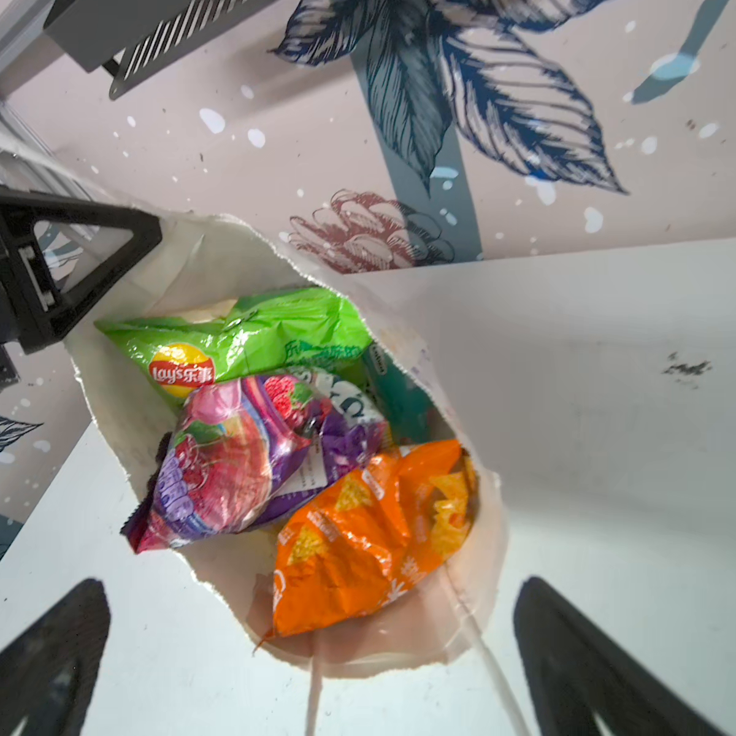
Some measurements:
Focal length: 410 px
Does the orange packet at pixel (362, 530) lie left or right of the jaws? right
camera to the orange packet at pixel (362, 530) distance pls 18.0 centimetres
